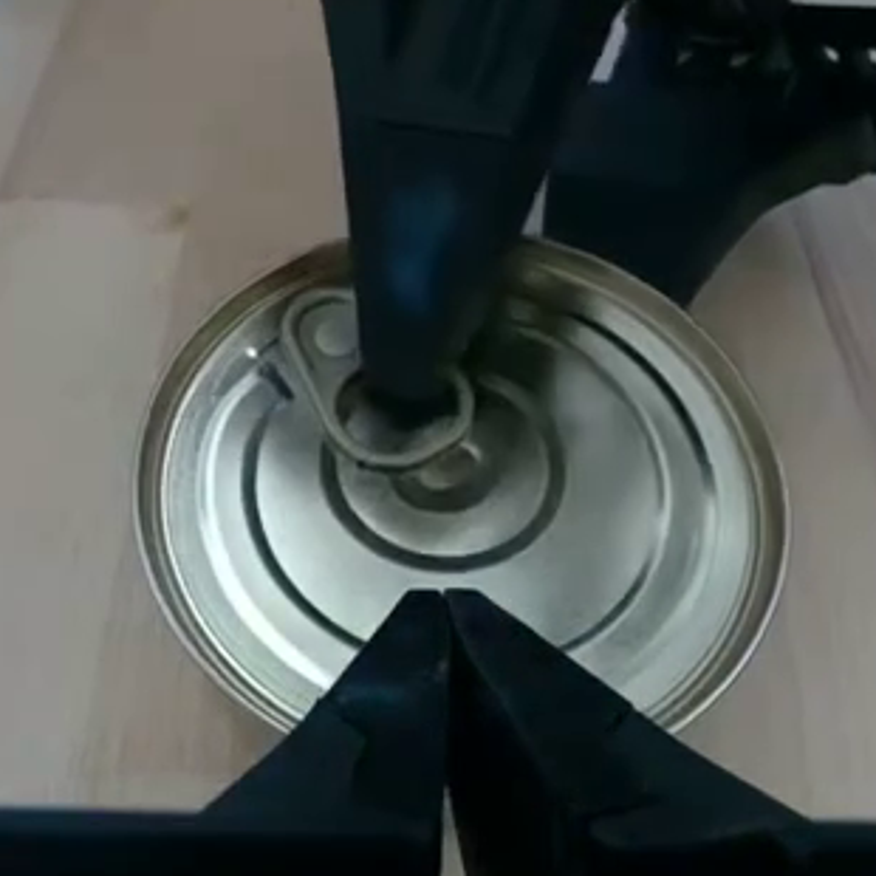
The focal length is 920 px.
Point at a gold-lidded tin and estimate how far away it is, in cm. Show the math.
Position in the image: (617, 535)
Edges: (139, 484), (781, 484)
Span in pixels = 781 − 139 = 642 px
Real span ≈ 8.6 cm
Depth = focal length × real span / span in pixels = 920 × 8.6 / 642 = 12.3 cm
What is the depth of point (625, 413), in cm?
12.8
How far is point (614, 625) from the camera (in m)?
0.118
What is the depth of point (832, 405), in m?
0.163
